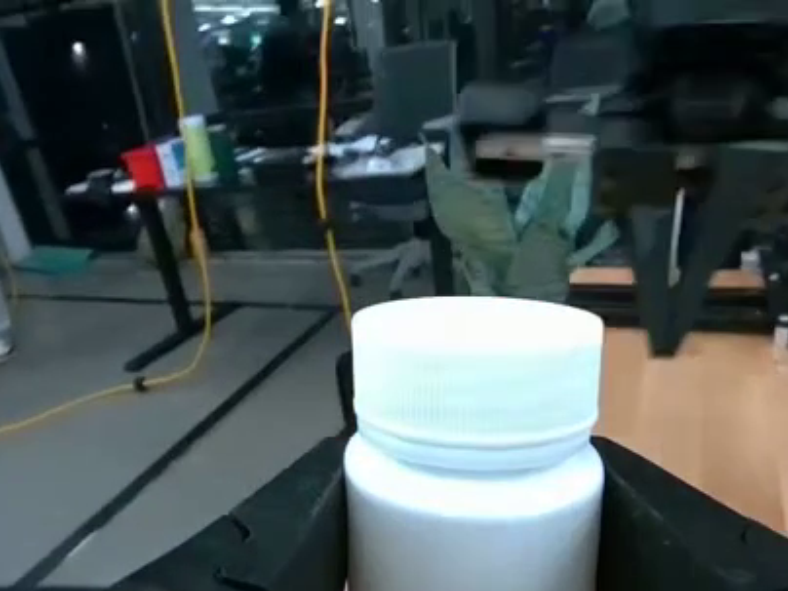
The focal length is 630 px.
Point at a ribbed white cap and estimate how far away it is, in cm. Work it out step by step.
Pixel: (474, 367)
Edges: (354, 372), (599, 372)
Apparent size = 599 - 354 = 245 px
Actual size ~ 3.5 cm
Depth = focal length * actual size / apparent size = 630 * 3.5 / 245 = 9.0 cm
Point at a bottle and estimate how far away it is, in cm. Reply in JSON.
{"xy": [471, 459], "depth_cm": 8.6}
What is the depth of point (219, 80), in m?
3.38
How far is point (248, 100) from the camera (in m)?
3.39
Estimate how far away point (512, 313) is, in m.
0.10
